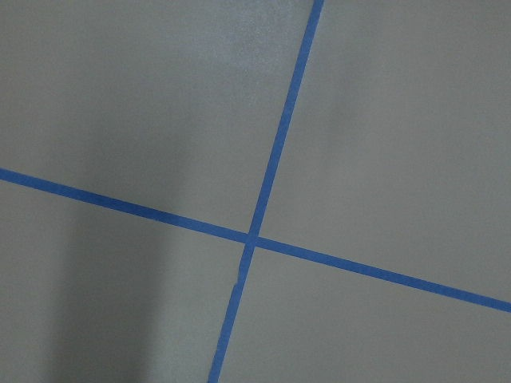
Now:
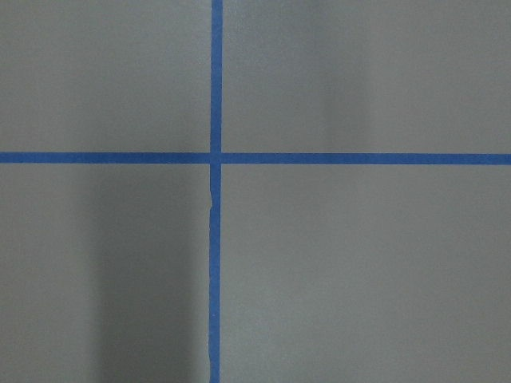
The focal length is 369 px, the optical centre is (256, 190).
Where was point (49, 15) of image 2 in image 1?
[135, 68]
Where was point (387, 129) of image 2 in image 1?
[404, 252]
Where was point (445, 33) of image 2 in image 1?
[470, 184]
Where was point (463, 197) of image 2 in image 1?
[450, 326]
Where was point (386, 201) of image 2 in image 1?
[387, 315]
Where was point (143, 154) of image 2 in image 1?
[187, 219]
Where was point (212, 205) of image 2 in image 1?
[237, 282]
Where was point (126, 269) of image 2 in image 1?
[141, 322]
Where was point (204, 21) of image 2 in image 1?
[274, 115]
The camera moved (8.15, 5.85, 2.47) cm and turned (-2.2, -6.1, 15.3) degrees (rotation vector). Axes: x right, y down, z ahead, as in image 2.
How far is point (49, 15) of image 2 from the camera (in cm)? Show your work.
Match in image 1: (135, 68)
Lens distortion: small
Without the rotation = (135, 68) rotated by (2.2, 6.1, -15.3) degrees = (147, 87)
Shift in x = 147 - 49 = 98 px
Pixels from centre = 147 - 256 = -109 px
Depth = (focal length × move right - pixels from centre × move ahead) / shift = (369 × 8.15 - (-109) × 2.47) / 98 = (3007.35 - (-269.23)) / 98 = 3276.58 / 98 = 33.4 cm
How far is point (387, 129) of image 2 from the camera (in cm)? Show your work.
Match in image 1: (404, 252)
Lens distortion: small
Without the rotation = (404, 252) rotated by (2.2, 6.1, -15.3) degrees = (461, 192)
Shift in x = 461 - 387 = 74 px
Pixels from centre = 461 - 256 = 205 px
Depth = (focal length × move right - pixels from centre × move ahead) / shift = (369 × 8.15 - 205 × 2.47) / 74 = (3007.35 - 506.35) / 74 = 2501 / 74 = 33.8 cm
